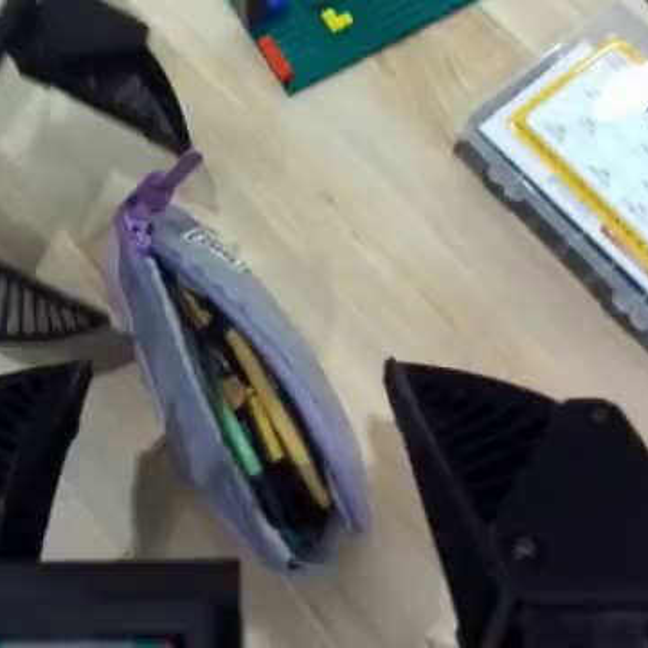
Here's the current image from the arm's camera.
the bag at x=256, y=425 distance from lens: 363 millimeters
